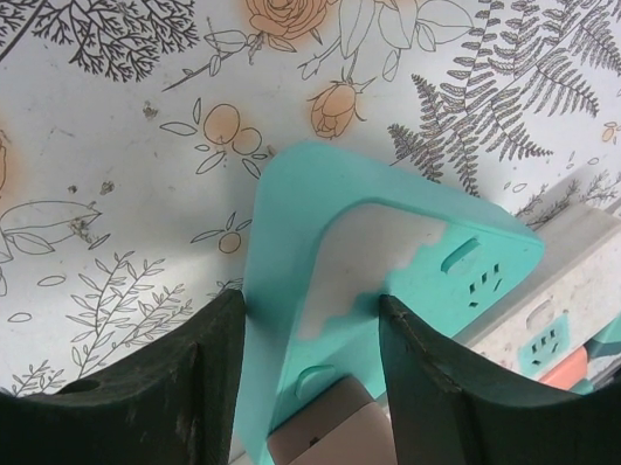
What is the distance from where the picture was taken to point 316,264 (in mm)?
119

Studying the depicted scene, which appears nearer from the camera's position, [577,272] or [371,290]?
[371,290]

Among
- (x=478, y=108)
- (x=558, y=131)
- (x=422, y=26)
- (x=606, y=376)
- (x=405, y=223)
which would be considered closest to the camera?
(x=405, y=223)

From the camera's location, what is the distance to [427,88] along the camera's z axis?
17.0cm

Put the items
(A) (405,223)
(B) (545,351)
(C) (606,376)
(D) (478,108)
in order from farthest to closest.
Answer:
(C) (606,376) > (B) (545,351) > (D) (478,108) > (A) (405,223)

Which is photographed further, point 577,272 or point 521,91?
point 577,272

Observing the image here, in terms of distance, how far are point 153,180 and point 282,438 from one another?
3.81 inches

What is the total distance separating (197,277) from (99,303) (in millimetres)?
33

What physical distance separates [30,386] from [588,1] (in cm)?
25.5

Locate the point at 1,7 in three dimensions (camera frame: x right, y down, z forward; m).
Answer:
(-0.071, -0.052, 0.105)

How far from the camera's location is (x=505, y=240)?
0.17 meters

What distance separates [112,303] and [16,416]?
118 millimetres

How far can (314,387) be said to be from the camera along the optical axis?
15.4cm

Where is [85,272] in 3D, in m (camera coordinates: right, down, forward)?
(-0.071, 0.013, 0.143)

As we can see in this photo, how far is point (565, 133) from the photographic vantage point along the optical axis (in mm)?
217

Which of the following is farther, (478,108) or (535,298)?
(535,298)

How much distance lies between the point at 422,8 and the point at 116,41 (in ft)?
0.32

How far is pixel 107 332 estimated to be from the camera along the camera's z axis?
6.16 inches

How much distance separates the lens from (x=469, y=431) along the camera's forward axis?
59 millimetres

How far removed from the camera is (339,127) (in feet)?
0.53

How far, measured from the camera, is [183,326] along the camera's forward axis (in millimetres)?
110

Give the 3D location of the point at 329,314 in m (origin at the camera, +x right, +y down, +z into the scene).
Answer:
(0.005, 0.024, 0.135)

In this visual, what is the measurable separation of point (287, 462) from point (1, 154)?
0.13 metres
